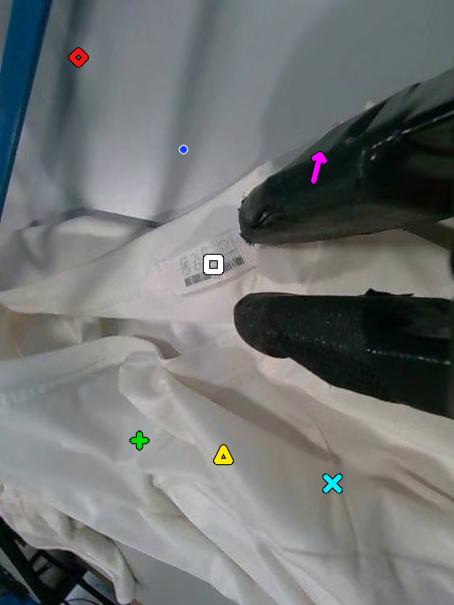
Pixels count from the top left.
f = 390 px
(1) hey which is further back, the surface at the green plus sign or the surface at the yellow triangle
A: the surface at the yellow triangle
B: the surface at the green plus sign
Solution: B
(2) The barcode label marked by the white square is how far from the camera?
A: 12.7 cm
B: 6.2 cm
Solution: A
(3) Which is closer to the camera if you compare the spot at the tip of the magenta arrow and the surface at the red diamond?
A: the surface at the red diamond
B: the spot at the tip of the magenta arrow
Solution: B
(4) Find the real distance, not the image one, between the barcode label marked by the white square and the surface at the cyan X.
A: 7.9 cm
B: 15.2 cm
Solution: A
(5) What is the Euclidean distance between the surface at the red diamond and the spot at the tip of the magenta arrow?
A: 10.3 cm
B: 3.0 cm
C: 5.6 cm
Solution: A
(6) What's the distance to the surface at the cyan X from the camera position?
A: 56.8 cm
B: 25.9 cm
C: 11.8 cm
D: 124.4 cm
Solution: C
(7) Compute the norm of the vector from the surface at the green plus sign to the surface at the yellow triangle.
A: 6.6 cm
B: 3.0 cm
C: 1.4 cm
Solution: A
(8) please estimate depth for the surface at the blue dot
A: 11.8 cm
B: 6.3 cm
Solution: A
